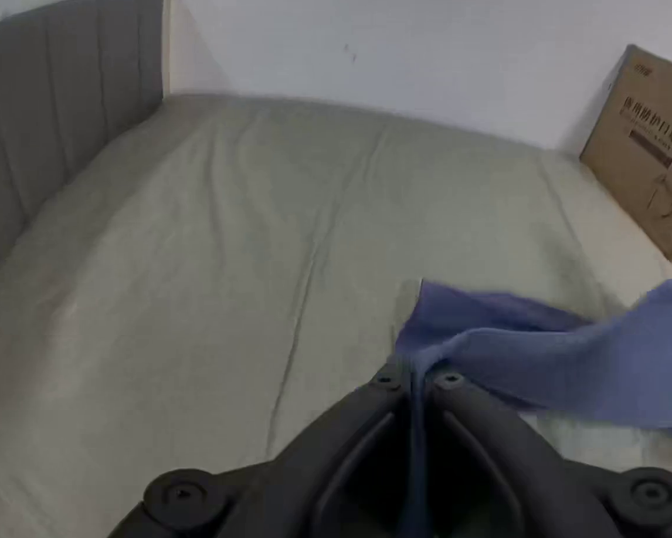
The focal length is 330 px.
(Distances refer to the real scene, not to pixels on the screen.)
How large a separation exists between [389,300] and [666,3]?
138.2cm

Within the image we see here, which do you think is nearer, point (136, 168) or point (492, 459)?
point (492, 459)

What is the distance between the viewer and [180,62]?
2.848 ft

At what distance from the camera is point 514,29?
2.315 ft

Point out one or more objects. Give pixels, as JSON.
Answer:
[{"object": "shirt", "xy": [583, 359]}, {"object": "grey padded headboard", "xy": [5, 112]}]

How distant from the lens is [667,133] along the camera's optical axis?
21.97 inches

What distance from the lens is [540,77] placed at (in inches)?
31.51

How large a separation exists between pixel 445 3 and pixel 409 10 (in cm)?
10.6

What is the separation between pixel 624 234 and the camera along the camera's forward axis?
63.7 cm

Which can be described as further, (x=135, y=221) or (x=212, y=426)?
(x=135, y=221)

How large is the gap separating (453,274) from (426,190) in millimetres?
232

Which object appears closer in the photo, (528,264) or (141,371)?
(141,371)

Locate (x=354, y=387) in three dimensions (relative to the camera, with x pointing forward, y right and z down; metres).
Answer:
(0.364, 0.016, 0.133)

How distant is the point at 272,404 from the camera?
1.131 feet

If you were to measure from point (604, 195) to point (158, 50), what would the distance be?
1.450 metres

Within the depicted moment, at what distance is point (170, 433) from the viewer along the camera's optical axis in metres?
0.308

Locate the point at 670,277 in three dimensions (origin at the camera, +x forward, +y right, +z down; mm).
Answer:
(532, 806, 55)

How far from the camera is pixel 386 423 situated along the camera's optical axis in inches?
3.15
